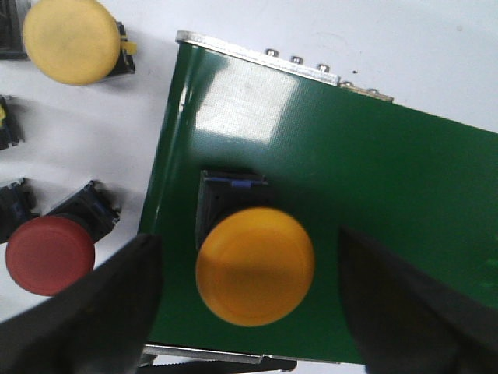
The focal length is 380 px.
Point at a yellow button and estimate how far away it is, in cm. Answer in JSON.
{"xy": [254, 270], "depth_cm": 12.2}
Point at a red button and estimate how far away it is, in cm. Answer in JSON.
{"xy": [50, 251], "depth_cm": 17.6}
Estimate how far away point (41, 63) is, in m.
0.164
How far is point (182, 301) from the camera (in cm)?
19.9
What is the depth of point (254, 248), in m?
0.121
